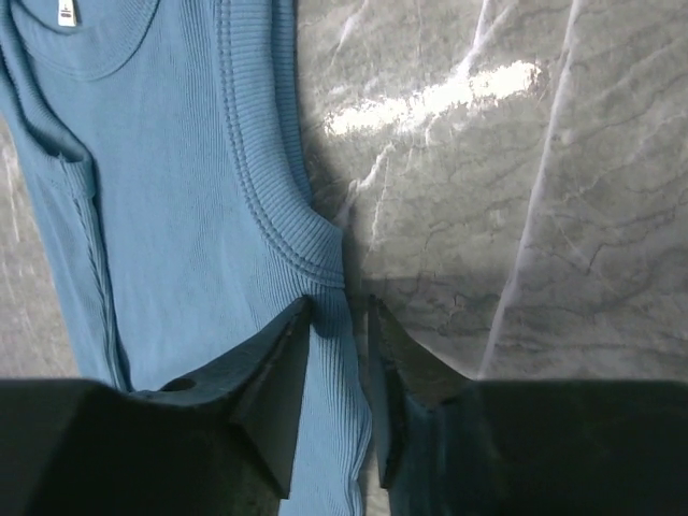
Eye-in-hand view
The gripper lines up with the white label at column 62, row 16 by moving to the left.
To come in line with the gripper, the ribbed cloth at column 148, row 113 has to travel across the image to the right.
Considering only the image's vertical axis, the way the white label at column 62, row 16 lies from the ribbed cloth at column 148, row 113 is up.
